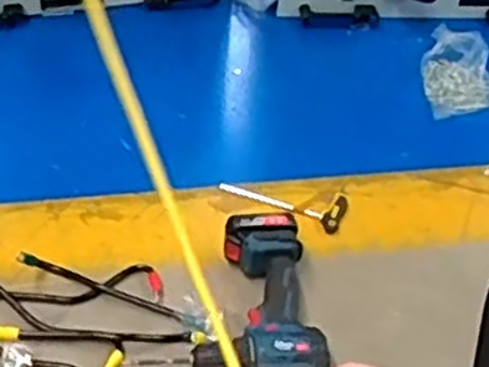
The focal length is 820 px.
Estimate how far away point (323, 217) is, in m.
1.160
